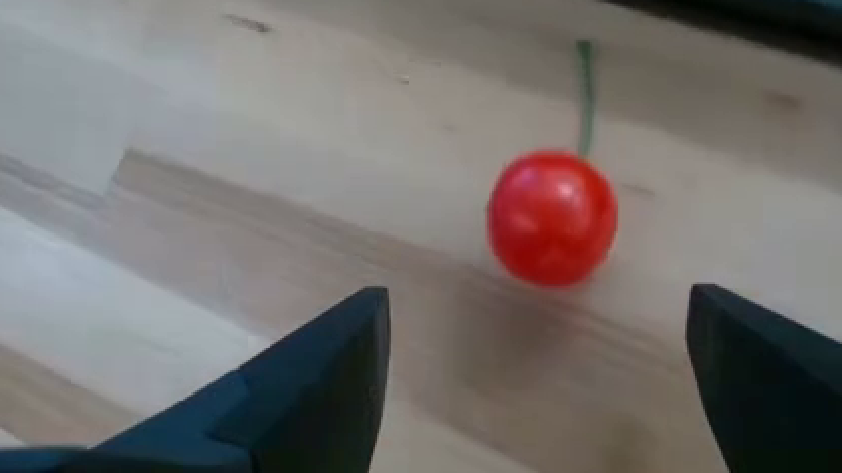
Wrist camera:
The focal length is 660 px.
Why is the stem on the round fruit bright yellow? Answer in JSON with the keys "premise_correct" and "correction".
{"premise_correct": false, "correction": "The stem is green, not bright yellow."}
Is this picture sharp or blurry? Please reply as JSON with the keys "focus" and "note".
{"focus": "somewhat blurry", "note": "Edges and the wood grain look soft, with little fine detail."}
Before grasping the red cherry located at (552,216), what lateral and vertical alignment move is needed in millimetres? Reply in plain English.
Move 2 mm right and 12 mm up.
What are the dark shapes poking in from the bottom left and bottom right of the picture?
Probably the gripper's fingers
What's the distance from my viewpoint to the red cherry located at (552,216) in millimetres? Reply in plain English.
It's roughly 117 mm from the lens.
